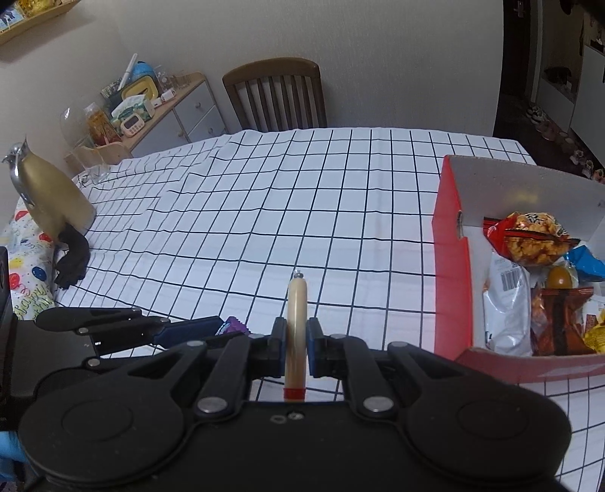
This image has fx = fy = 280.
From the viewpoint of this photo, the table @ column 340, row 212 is 15.0 in away.
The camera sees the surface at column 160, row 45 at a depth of 34.7 in.
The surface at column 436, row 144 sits 17.1 in from the camera.
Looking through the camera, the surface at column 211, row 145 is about 22.8 in away.
